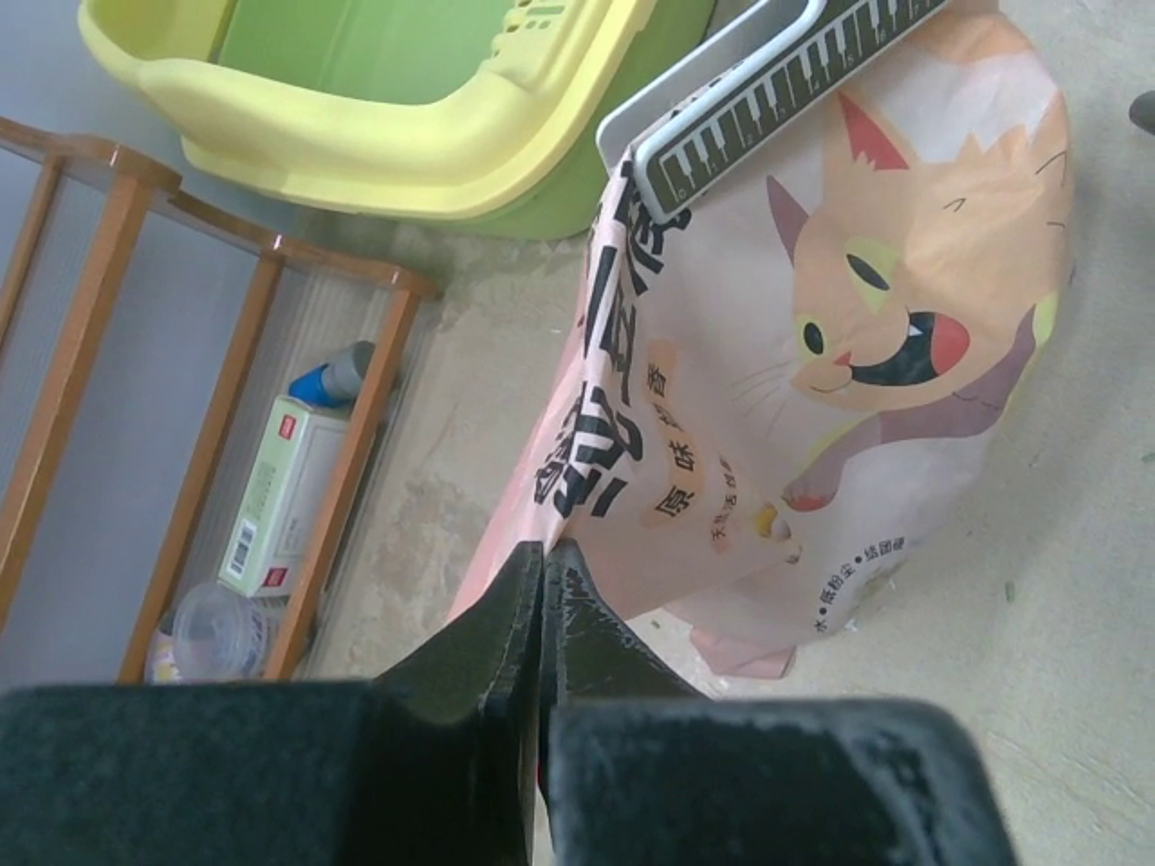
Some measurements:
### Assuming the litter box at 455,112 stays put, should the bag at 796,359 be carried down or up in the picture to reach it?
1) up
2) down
1)

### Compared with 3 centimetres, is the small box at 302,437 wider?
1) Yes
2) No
1)

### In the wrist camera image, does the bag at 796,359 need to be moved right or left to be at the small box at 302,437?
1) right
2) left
2)

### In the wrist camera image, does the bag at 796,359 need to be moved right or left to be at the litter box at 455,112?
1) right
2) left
2)

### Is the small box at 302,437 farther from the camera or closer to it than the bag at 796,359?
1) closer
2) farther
2)

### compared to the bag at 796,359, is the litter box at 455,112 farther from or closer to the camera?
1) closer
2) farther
2)

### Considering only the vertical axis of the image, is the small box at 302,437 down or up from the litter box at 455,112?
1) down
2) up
1)

